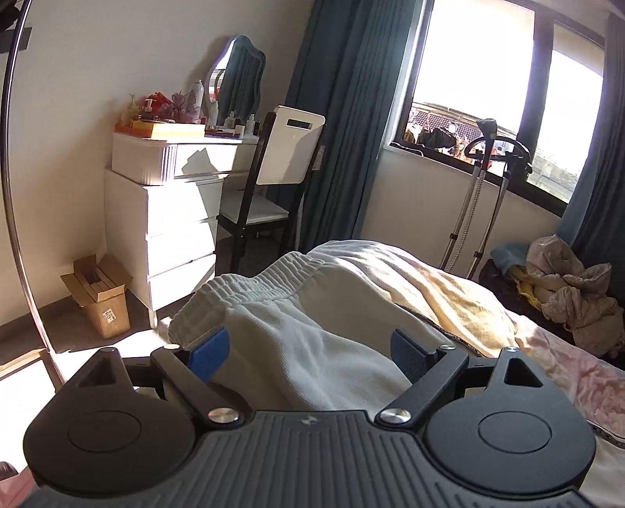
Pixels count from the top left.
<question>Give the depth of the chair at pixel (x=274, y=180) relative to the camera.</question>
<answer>124 centimeters</answer>
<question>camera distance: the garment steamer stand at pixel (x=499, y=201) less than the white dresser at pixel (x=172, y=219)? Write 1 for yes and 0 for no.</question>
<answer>0</answer>
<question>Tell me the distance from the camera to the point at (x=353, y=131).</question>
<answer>164 centimeters</answer>
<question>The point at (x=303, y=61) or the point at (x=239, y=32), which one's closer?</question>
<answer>the point at (x=239, y=32)</answer>
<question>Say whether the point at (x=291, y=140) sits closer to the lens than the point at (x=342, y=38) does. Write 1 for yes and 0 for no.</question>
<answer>1</answer>
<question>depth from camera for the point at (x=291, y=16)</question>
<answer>136 centimeters</answer>
